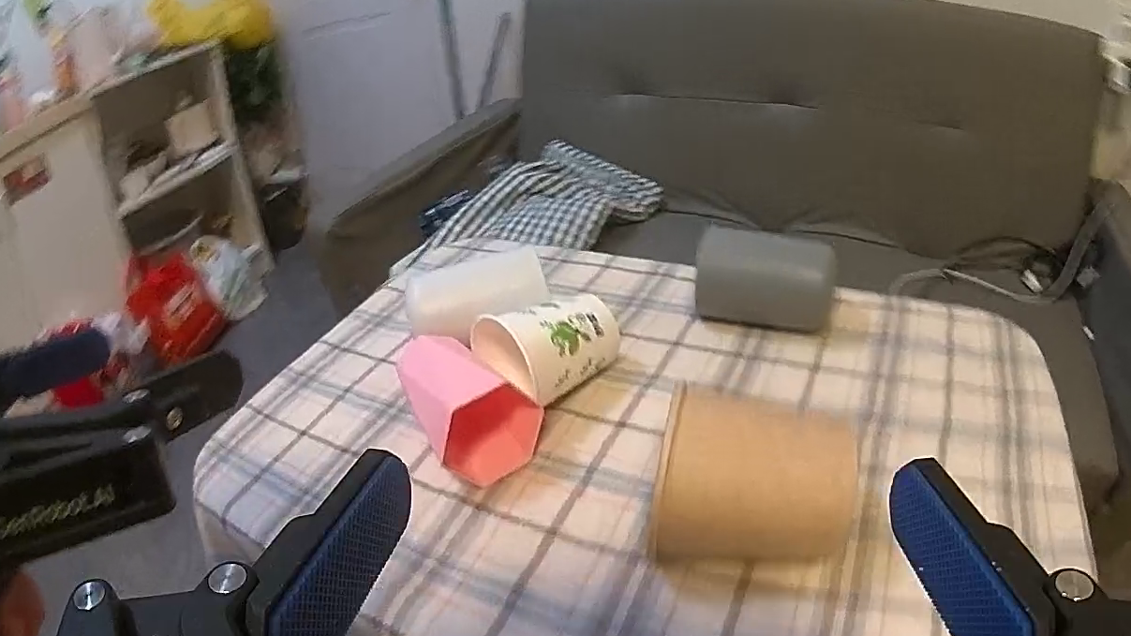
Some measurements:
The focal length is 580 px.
From the camera's angle, does the brown paper cup located at (x=752, y=477) head right if it's pushed away from the white plastic cup located at (x=476, y=289)?
Yes
From the camera's view, would pushing the pink faceted cup located at (x=471, y=411) on its left side make it slide toward the grey cup located at (x=764, y=280)?
Yes
Should a centred tool travel towards or away from the right side of the frame to grab the grey cup located at (x=764, y=280)?
Towards
A lid slides in horizontally and hides the white printed paper cup located at (x=551, y=350) only after hiding the brown paper cup located at (x=752, y=477). From which side of the image does it enter: left or right?
Right
Suppose a depth sensor's output is colored so far things are bright and near things are dark. Which of the white plastic cup located at (x=476, y=289) or the brown paper cup located at (x=752, y=477) shows up darker?
The brown paper cup
